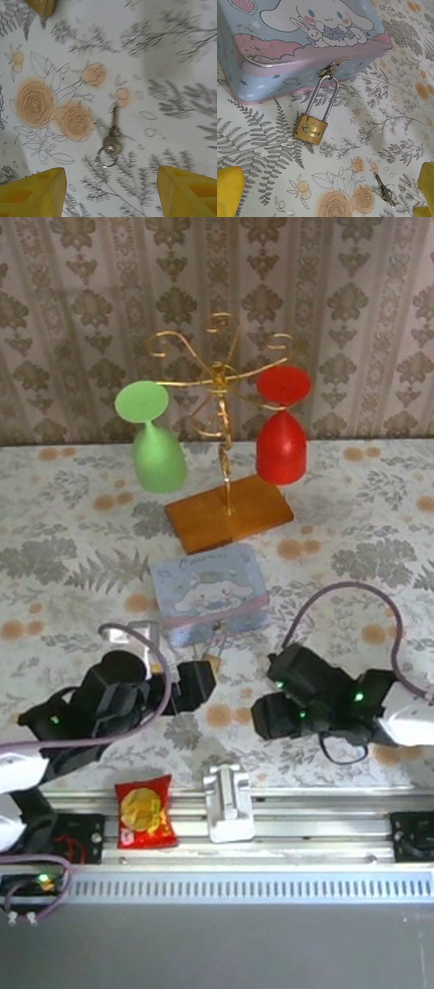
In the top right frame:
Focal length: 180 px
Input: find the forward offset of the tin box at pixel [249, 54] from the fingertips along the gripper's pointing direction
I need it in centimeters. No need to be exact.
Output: The tin box at pixel [249, 54]: 4 cm.
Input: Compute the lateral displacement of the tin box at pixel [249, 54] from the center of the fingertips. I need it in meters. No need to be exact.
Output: It's 0.05 m left.
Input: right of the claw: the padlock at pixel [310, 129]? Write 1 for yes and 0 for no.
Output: 0
